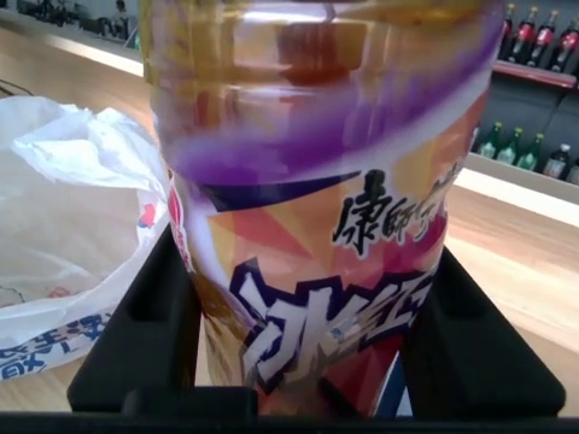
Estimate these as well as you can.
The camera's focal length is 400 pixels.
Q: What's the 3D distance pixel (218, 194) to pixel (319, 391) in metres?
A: 0.050
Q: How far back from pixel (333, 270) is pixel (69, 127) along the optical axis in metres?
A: 0.233
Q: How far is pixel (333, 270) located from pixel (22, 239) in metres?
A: 0.378
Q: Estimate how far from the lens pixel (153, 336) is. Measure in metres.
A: 0.073
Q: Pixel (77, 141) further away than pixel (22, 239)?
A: nope
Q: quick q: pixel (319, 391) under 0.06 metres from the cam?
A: nope
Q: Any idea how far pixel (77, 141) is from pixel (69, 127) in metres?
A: 0.018
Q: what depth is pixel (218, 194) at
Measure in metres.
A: 0.064
